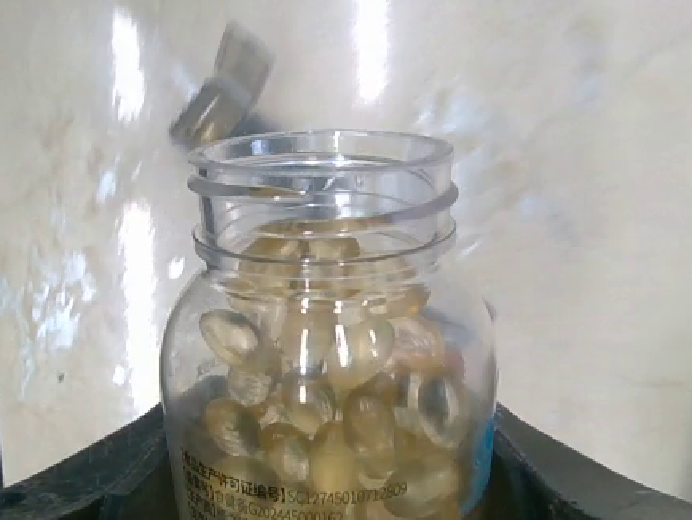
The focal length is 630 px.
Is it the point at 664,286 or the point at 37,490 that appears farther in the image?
the point at 664,286

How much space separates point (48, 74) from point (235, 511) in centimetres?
32.8

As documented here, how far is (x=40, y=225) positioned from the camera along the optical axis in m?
0.346

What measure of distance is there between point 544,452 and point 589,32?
32.9 cm

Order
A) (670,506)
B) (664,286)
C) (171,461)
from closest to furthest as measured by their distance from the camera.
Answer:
(670,506) < (171,461) < (664,286)

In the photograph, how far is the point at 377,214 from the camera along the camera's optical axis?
87mm

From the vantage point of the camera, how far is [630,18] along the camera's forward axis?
0.365 meters

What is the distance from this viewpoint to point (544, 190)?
36.4 cm

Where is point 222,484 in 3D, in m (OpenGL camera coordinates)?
(-0.017, -0.030, -0.083)

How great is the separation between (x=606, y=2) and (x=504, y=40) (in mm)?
62

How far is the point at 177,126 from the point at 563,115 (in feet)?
0.710

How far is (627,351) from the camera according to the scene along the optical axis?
37.1cm

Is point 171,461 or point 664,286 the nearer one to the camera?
point 171,461

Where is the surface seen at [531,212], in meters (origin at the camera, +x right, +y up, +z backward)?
(0.107, 0.027, -0.364)

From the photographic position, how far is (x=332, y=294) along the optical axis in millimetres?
85

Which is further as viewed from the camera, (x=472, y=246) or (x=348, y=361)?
(x=472, y=246)

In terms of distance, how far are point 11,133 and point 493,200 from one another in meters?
0.269

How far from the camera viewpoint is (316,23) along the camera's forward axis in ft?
1.157

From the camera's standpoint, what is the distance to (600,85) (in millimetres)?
365

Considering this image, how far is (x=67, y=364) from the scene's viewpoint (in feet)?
1.144

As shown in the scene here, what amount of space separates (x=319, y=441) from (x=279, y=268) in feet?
0.077

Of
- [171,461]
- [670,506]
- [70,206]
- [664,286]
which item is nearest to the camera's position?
[670,506]

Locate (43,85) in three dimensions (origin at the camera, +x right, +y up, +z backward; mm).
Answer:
(-163, 94, -344)
